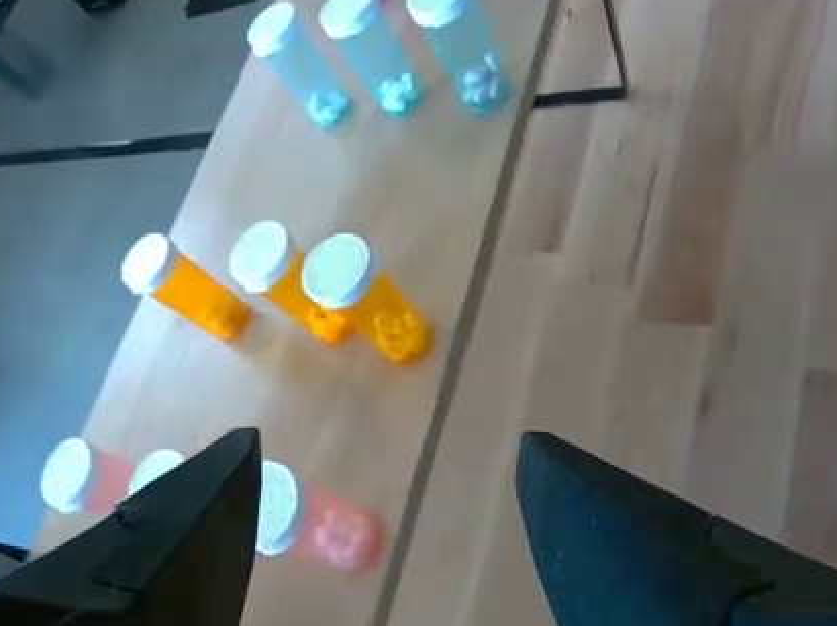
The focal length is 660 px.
<question>If a spotlight sweeping sideways lit the orange bottle at (162, 274) first and then the white cap at (339, 272), which way was it moving, right or left?</question>
<answer>right</answer>
<question>If a robot mixed up left and right and fetched what it thought was the right one of the orange bottle at (162, 274) and the white cap at (339, 272) in this image, which would it bring, the white cap at (339, 272) or the orange bottle at (162, 274)?</question>
<answer>the orange bottle</answer>
